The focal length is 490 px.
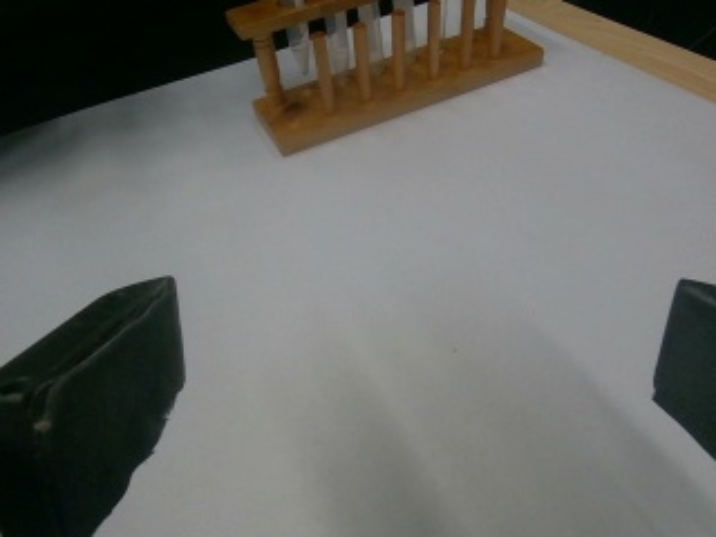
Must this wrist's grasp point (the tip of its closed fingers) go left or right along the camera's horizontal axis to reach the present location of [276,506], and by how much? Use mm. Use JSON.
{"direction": "left", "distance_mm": 44}

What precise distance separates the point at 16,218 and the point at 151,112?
142mm

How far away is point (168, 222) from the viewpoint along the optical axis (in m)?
0.325

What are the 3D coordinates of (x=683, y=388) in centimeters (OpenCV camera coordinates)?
(5.2, 1.9, 7.6)

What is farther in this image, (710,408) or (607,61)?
(607,61)

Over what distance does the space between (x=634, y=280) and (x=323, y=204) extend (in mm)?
188

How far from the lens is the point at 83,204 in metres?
0.348

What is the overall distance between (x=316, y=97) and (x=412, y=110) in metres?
0.077

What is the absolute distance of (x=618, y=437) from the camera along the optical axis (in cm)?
20.1

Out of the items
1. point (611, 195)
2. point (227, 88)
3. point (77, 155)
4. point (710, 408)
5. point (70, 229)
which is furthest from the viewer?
point (227, 88)

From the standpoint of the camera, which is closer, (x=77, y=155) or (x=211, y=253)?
(x=211, y=253)

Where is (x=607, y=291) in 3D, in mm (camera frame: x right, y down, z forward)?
(130, 12, 250)

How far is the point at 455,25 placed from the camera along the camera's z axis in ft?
1.584

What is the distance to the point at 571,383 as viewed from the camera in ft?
0.718

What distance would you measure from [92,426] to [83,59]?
507 millimetres

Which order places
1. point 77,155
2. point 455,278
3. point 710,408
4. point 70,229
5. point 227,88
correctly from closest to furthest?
1. point 710,408
2. point 455,278
3. point 70,229
4. point 77,155
5. point 227,88

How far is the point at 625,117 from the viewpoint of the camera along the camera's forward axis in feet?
1.153

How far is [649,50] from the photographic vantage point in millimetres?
453

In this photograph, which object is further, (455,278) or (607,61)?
(607,61)

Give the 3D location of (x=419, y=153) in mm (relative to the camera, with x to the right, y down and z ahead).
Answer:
(44, -83, 348)

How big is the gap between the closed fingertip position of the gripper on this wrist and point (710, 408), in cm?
6.0

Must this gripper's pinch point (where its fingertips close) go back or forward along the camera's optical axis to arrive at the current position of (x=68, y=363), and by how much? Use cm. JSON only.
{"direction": "back", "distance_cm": 5.0}

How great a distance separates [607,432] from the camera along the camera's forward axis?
0.664 feet

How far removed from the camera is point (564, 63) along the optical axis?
0.413 metres

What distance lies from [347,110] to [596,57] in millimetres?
229

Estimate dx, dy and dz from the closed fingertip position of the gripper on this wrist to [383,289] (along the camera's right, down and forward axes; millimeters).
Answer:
(3, 5, 156)

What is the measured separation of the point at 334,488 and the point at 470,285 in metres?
0.125
